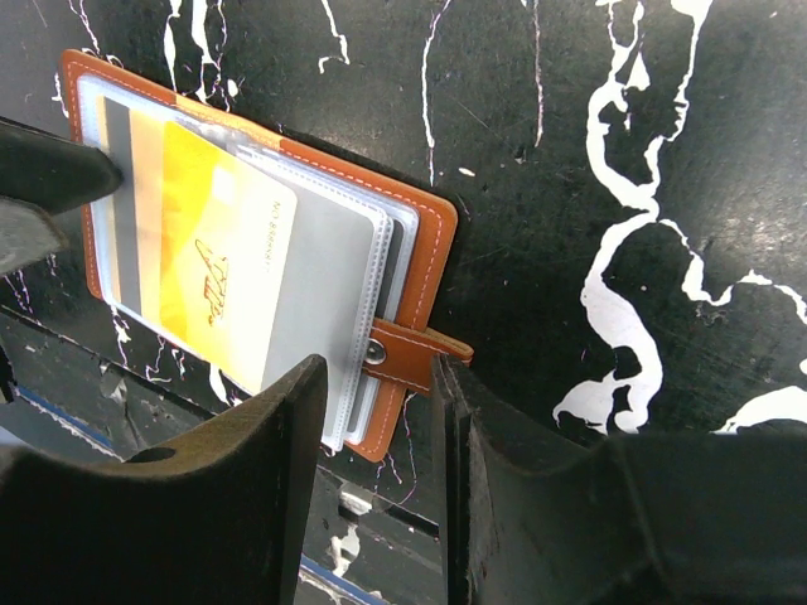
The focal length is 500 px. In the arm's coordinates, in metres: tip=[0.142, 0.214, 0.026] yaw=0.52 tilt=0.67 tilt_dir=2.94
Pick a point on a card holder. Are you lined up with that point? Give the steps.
Card holder: at (410, 345)
Going straight down, the gripper lands at: (389, 352)
Error right in the picture ≈ 0.006 m
Error up in the picture ≈ 0.003 m
Picture right, in the arm's axes = (cos(yaw), sin(yaw)) = (cos(0.52), sin(0.52)) = (0.868, 0.497)
Picture up, in the arm's axes = (-sin(yaw), cos(yaw)) = (-0.497, 0.868)
Move = error right * picture right + error up * picture up = 0.006 * (0.868, 0.497) + 0.003 * (-0.497, 0.868) = (0.004, 0.006) m
New position = tip + move = (0.142, 0.214) + (0.004, 0.006) = (0.146, 0.220) m
Distance to move = sqrt(0.004^2 + 0.006^2) = 0.007 m
Lined up (within 0.02 m)? 0.007 < 0.02, so yes
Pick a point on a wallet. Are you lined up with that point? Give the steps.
Wallet: at (261, 251)
Going straight down, the gripper lands at: (389, 352)
Error right in the picture ≈ -0.048 m
Error up in the picture ≈ 0.025 m
Picture right, in the arm's axes = (cos(yaw), sin(yaw)) = (cos(0.52), sin(0.52)) = (0.868, 0.497)
Picture up, in the arm's axes = (-sin(yaw), cos(yaw)) = (-0.497, 0.868)
Move = error right * picture right + error up * picture up = -0.048 * (0.868, 0.497) + 0.025 * (-0.497, 0.868) = (-0.054, -0.002) m
New position = tip + move = (0.142, 0.214) + (-0.054, -0.002) = (0.088, 0.212) m
Distance to move = sqrt((-0.054)^2 + (-0.002)^2) = 0.054 m
Lined up (within 0.02 m)? 0.054 >= 0.02, so no
